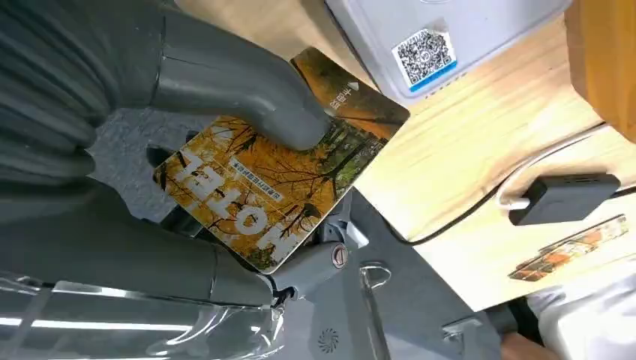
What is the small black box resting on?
The small black box is on the light wooden table.
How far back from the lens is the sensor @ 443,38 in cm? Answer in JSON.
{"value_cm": 13.3}
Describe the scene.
A dark robotic hand holds a card printed with autumn trees and large white letters. Behind it is a light wooden table with a black box, a cable and a grey object bearing a QR code sticker. A darker floor and some metal and grey equipment are visible beyond the table.
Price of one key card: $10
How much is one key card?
One key card costs $10.
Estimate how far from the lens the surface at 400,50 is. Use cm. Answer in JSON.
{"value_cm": 13.4}
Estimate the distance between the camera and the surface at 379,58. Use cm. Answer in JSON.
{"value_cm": 13.6}
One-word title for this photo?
Gripping
